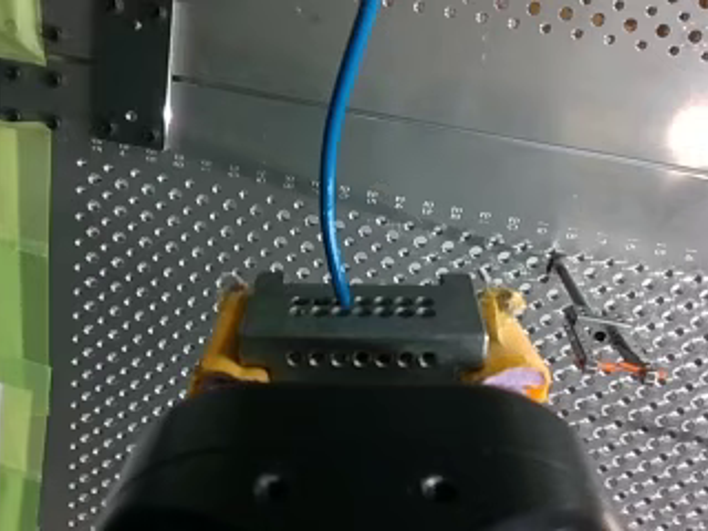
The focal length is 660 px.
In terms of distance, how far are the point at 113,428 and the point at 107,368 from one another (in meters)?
0.055

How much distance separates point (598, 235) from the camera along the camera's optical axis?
0.453 meters

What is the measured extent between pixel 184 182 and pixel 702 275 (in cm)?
36.7

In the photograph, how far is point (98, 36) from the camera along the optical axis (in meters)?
0.453

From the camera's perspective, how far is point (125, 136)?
1.534 feet

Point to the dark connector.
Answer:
[359, 330]

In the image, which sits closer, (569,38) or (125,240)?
(569,38)

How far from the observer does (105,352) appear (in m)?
0.531

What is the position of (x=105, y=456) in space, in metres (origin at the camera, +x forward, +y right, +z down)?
(0.562, -0.210, 0.162)

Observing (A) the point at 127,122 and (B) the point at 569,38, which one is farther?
(A) the point at 127,122

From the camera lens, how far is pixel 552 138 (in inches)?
17.23

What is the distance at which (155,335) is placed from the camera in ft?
1.706

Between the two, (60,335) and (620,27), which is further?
(60,335)

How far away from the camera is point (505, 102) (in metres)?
0.435

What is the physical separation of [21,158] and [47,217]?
4.6 centimetres

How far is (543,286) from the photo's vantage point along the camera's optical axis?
0.469 meters

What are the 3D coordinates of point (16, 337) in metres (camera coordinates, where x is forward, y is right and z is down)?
(0.536, -0.271, 0.058)

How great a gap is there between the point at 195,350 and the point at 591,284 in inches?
11.84
